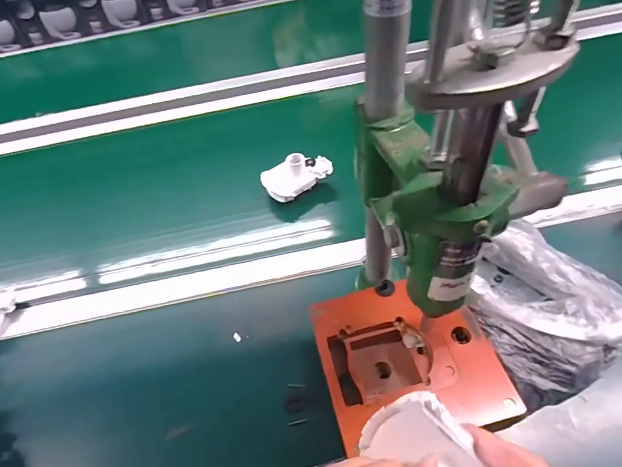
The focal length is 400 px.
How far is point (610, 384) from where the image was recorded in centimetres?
39.5

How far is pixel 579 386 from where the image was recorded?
1.244 ft

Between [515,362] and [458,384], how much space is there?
0.080 m

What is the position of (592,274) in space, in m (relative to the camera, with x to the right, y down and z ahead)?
(0.300, 0.044, 0.428)

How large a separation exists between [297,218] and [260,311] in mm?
178

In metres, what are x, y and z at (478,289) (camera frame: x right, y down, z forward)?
(0.177, 0.060, 0.424)

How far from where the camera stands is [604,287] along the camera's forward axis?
0.422 metres

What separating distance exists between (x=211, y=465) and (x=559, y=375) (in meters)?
0.349

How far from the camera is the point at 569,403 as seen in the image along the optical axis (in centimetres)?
39.1

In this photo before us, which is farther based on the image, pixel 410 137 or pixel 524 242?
pixel 524 242

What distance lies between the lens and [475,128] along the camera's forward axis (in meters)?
0.186

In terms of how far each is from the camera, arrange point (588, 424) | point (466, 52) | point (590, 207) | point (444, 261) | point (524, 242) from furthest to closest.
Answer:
point (590, 207) → point (524, 242) → point (588, 424) → point (444, 261) → point (466, 52)

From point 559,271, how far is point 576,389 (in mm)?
123

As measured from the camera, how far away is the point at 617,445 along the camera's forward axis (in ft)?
1.171

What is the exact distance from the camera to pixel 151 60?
108.4 cm

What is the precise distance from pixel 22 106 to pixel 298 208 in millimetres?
1008

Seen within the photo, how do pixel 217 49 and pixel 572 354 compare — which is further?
pixel 217 49

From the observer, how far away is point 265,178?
60.5 cm

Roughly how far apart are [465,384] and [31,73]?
1.322m

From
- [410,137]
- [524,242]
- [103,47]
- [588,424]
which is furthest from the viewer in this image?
[103,47]

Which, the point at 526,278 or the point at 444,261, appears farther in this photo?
the point at 526,278

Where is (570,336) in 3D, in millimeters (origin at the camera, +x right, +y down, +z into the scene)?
(256, 101, 394)

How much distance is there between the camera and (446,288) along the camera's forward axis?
0.845 ft
